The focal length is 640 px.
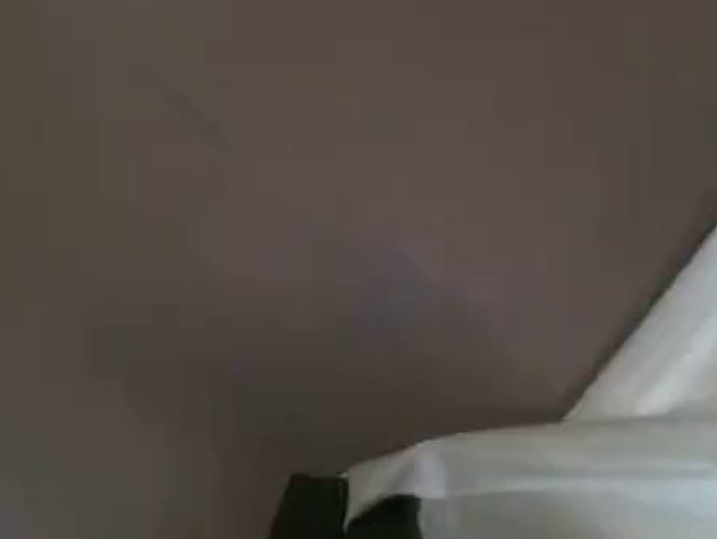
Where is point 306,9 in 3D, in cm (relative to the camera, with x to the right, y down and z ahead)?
(-1.6, -8.4, 21.1)

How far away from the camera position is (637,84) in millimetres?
194

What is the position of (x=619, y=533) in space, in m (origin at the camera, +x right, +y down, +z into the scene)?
(0.070, 0.071, 0.163)

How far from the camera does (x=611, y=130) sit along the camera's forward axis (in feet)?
0.632

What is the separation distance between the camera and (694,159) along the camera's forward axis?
0.609 feet

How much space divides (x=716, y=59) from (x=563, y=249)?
7.5 cm

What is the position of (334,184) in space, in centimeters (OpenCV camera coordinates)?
(-0.7, -2.6, 19.7)

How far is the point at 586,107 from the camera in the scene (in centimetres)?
19.5

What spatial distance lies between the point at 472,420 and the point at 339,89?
11.1 cm

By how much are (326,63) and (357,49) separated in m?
0.011

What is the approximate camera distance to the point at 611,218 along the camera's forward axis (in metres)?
0.189

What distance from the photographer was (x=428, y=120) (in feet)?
0.660

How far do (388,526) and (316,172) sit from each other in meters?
0.113

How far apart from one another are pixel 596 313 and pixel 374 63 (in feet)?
0.343

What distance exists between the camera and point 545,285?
0.190 meters

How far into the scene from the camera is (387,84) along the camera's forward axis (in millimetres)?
204

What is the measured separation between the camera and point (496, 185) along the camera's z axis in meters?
0.192

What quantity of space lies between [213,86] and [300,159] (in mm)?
38
